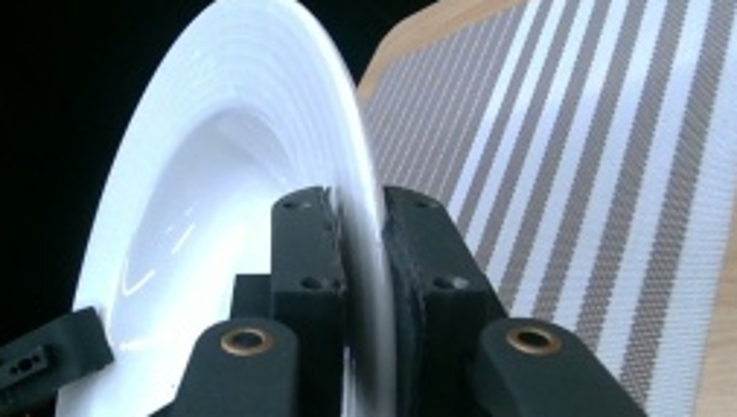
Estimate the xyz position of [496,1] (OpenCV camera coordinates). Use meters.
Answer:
(0.090, -0.147, 0.459)

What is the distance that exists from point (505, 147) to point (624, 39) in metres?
0.079

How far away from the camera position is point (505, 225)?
0.319 m

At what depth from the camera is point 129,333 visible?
233mm

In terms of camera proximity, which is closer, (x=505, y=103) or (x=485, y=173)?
(x=485, y=173)

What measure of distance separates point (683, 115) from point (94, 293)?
25.3 cm

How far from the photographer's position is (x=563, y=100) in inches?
13.41

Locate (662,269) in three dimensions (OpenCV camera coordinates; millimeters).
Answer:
(106, 22, 243)

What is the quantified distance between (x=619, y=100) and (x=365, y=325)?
0.262 metres

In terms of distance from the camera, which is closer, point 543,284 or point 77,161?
point 543,284

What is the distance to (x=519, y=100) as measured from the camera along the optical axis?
0.370 metres

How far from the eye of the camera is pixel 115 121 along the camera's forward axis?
1.086 meters

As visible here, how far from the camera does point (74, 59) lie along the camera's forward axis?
3.386 ft

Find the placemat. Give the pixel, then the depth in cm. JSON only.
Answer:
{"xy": [592, 147], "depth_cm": 30.6}

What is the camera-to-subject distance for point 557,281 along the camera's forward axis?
0.275 m

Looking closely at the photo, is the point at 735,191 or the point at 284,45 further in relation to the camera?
the point at 735,191

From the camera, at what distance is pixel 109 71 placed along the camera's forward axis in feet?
3.513

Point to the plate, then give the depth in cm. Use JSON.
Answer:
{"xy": [222, 179], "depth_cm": 20.5}

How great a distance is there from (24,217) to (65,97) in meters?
0.215
